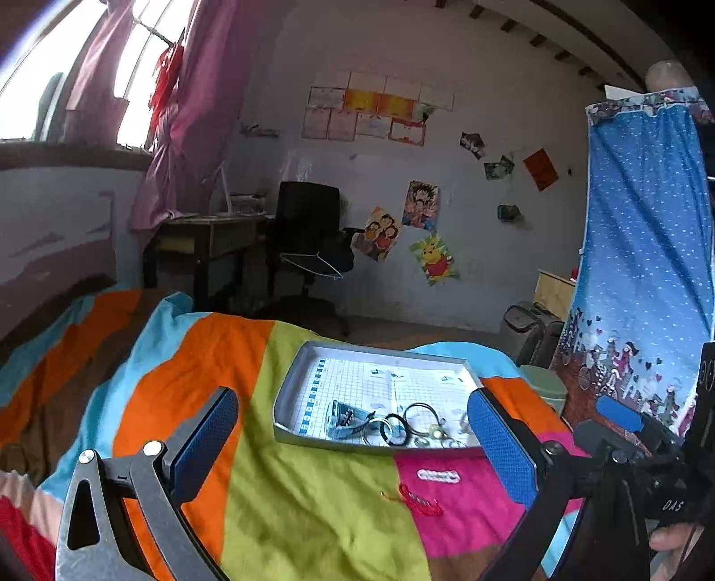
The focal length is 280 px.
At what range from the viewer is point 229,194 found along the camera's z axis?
1.364 metres

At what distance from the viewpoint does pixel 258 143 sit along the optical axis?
1818 mm

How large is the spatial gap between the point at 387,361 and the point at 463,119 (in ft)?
7.293

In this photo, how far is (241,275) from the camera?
7.053ft

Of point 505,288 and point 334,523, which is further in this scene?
point 505,288

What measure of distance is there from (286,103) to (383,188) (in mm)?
1097

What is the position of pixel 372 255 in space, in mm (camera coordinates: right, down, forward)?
(145, -440, 2137)

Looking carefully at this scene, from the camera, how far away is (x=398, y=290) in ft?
7.291

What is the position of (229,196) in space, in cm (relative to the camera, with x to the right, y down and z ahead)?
(-71.7, -66.5, 137.1)

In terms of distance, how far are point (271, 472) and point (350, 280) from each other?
1973mm

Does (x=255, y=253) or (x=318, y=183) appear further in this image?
(x=255, y=253)

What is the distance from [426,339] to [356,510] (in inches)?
74.73

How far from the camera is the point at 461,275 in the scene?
7.105 feet

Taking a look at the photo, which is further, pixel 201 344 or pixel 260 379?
pixel 201 344

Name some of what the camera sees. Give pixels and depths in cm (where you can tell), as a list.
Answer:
- teal band [341, 418]
- silver bracelet [438, 475]
- blue dotted curtain [644, 267]
- bedspread [291, 491]: 26.8 cm
- red cord bracelet [418, 503]
- black ring [396, 429]

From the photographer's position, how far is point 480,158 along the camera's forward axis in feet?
6.045

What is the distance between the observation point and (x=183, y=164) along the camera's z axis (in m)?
1.059

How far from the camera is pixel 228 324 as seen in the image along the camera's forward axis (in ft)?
2.030
